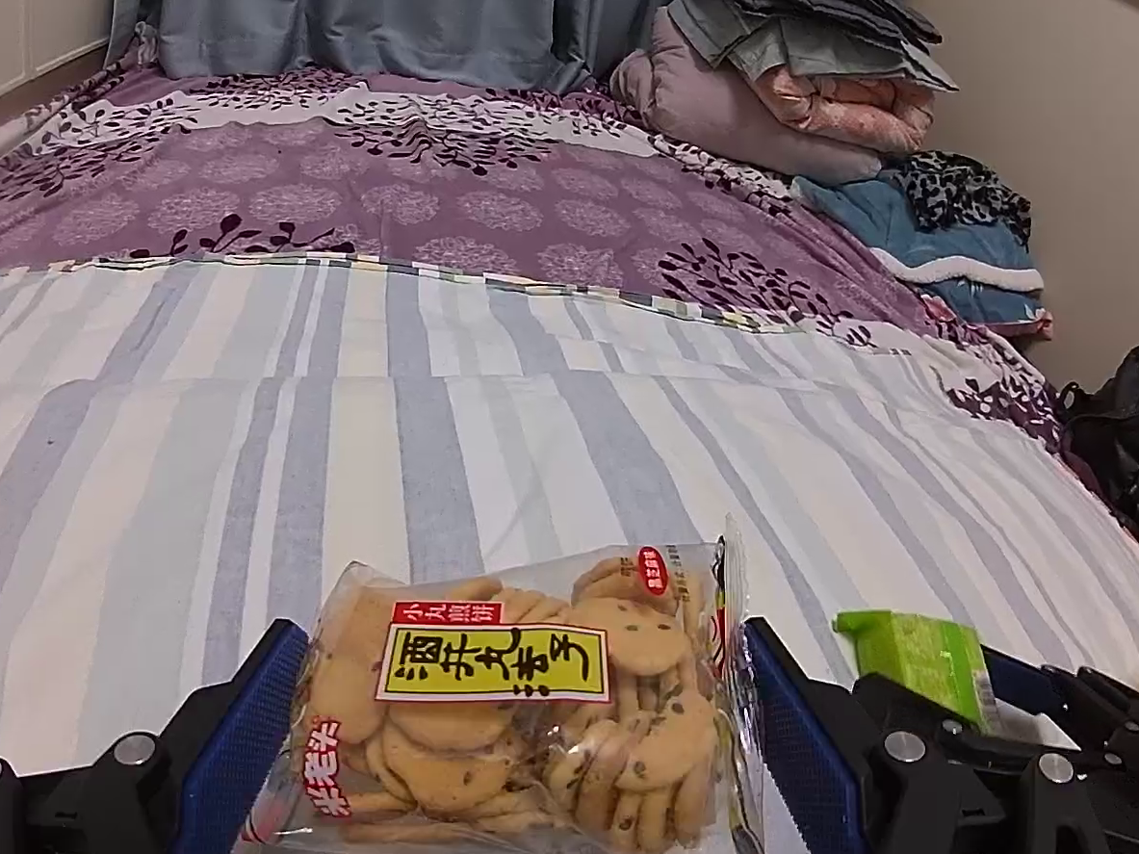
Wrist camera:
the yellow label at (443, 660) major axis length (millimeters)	39
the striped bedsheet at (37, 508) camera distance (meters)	0.184
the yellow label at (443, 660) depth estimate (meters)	0.099
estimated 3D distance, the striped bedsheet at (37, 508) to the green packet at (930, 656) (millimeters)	359
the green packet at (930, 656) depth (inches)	7.0
